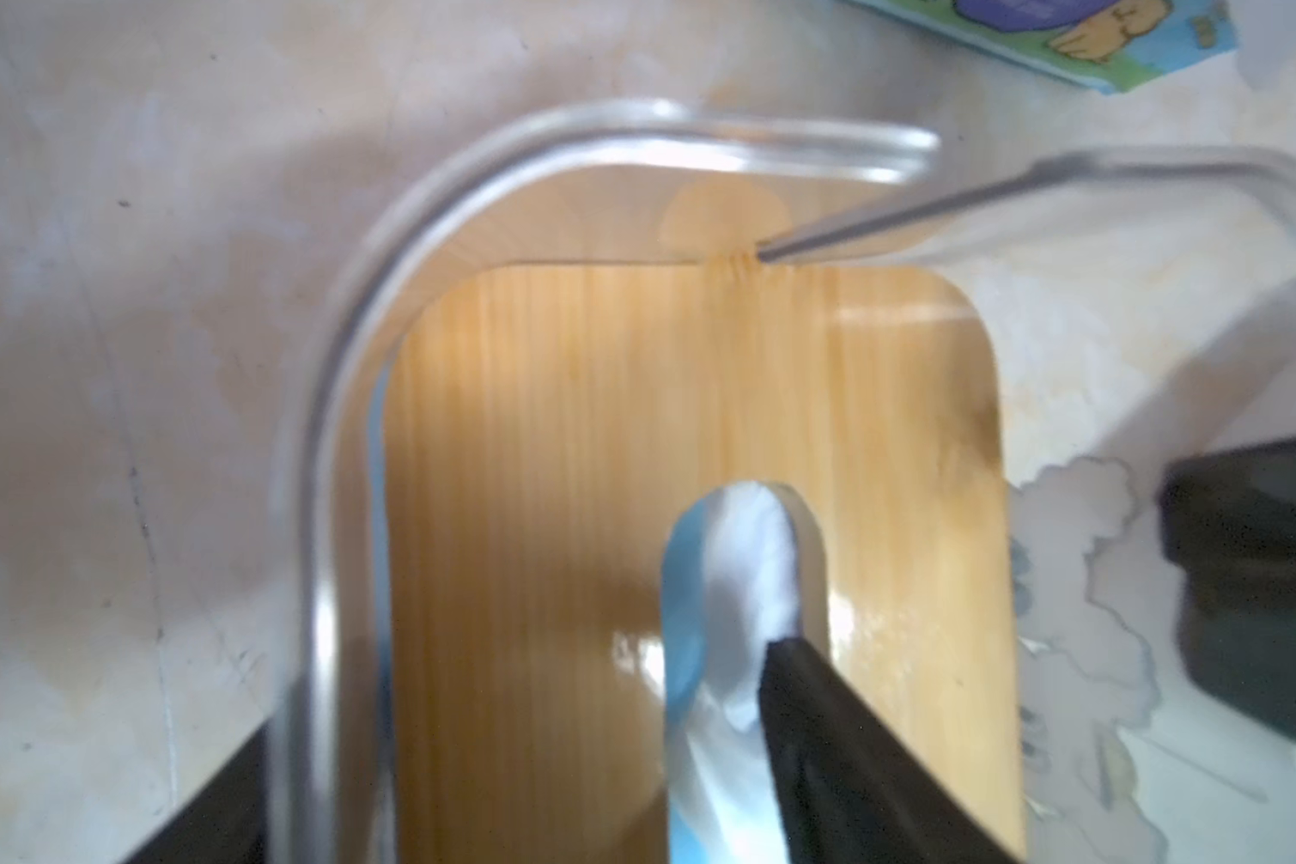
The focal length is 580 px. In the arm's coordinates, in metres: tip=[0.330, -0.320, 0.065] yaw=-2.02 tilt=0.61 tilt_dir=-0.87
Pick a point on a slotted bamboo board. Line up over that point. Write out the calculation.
Slotted bamboo board: at (589, 394)
Spot straight below the gripper: (510, 579)
Offset right in the picture: about -0.001 m
Offset up in the picture: about 0.044 m
Picture right, in the arm's axes = (cos(yaw), sin(yaw)) = (cos(-2.02), sin(-2.02)) = (-0.434, -0.901)
Picture up, in the arm's axes = (-sin(yaw), cos(yaw)) = (0.901, -0.434)
Move = offset right * picture right + offset up * picture up = -0.001 * (-0.434, -0.901) + 0.044 * (0.901, -0.434) = (0.040, -0.018) m
Target = tip + move = (0.330, -0.320) + (0.040, -0.018) = (0.370, -0.338) m
Distance to move = sqrt(0.040^2 + (-0.018)^2) = 0.044 m
Lined up before moving (within 0.02 m)? 0.044 >= 0.02, so no
